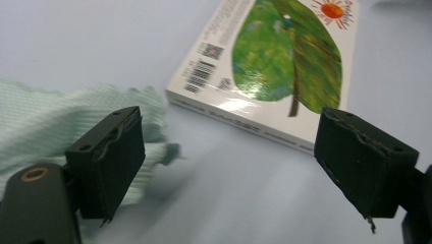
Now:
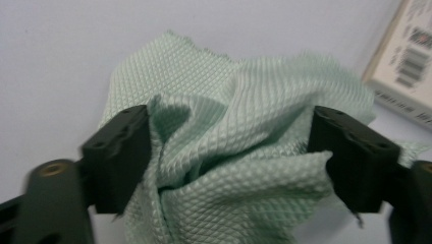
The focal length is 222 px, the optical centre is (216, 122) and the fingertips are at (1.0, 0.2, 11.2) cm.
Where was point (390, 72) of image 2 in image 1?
[181, 82]
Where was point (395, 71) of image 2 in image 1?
[186, 81]
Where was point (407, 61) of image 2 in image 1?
[197, 71]
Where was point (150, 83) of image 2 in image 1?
out of view
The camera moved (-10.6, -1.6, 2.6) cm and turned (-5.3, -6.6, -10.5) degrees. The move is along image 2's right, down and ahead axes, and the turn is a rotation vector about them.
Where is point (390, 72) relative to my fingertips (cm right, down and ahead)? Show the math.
Same point in image 1: (181, 82)
Lens distortion: small
Without the rotation = (181, 82) rotated by (5.3, 6.6, 10.5) degrees = (216, 57)
Disparity in x = 216 - 390 = -174 px
Pixels from centre = 216 - 216 = 0 px
Depth = (focal length * move right - pixels from centre * move ahead) / disparity = (222 * (-10.6) - 0 * 2.6) / (-174) = (-2353.2 - 0) / (-174) = -2353.2 / (-174) = 13.5 cm
Right of the camera ~ 10.8 cm
Down from the camera ~ -3.1 cm
From the fingertips = (right, down, depth) - fingertips = (10.8, -3.1, 13.5) - (1.0, 0.2, 11.2) = (9.8, -3.3, 2.3) cm
Between the fingers? no
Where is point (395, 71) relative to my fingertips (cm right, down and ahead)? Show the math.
Same point in image 1: (186, 81)
Lens distortion: small
Without the rotation = (186, 81) rotated by (5.3, 6.6, 10.5) degrees = (221, 57)
Disparity in x = 221 - 395 = -174 px
Pixels from centre = 221 - 216 = 5 px
Depth = (focal length * move right - pixels from centre * move ahead) / disparity = (222 * (-10.6) - 5 * 2.6) / (-174) = (-2353.2 - 13) / (-174) = -2366.2 / (-174) = 13.6 cm
Right of the camera = (x - centre x) * depth / focal length = (395 - 216) * 13.6 / 222 = 11.0 cm
Down from the camera = (y - centre y) * depth / focal length = (71 - 122) * 13.6 / 222 = -3.1 cm
From the fingertips = (right, down, depth) - fingertips = (11.0, -3.1, 13.6) - (1.0, 0.2, 11.2) = (10.0, -3.3, 2.4) cm
Between the fingers? no
